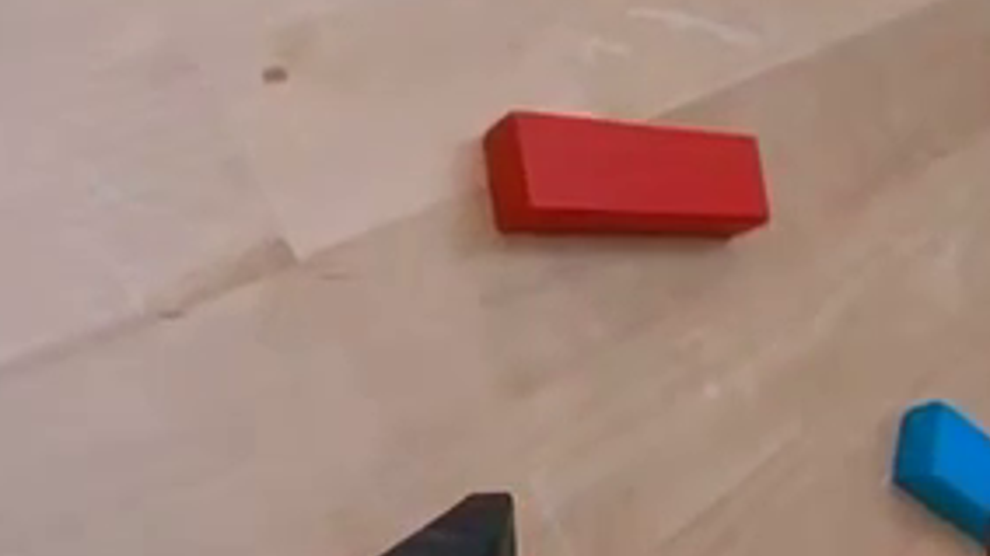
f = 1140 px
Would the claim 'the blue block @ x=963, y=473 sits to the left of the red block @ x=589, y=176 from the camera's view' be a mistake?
Yes
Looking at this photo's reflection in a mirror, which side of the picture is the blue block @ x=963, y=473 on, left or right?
Left
